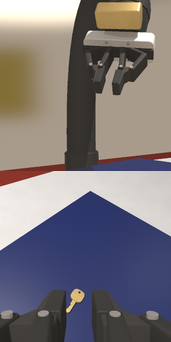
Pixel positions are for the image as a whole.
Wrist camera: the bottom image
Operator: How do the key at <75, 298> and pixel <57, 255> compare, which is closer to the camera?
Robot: Closer: the key at <75, 298>
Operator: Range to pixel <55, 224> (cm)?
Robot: It's about 35.7cm away.
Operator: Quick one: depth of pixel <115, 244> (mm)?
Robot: 352mm, roughly.
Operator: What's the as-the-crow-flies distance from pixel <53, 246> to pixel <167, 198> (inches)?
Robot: It's about 15.0in.
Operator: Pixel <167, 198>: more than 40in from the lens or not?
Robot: No.
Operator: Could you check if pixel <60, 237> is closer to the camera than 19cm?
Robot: No.
